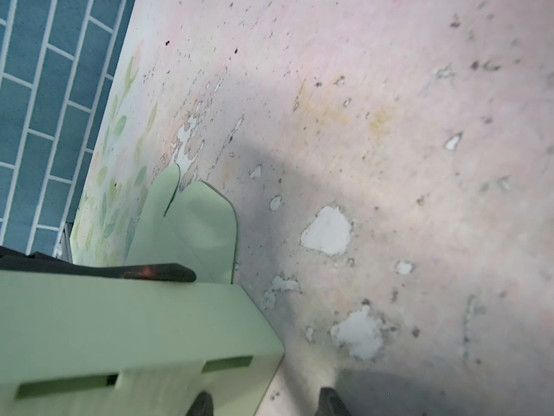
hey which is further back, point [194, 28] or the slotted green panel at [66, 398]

point [194, 28]

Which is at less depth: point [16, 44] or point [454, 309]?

point [454, 309]

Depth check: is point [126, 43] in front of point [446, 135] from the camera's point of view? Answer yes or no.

No

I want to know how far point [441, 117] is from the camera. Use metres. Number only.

0.093

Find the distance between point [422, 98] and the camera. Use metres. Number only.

0.098

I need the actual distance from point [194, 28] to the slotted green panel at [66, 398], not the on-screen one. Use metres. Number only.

0.260

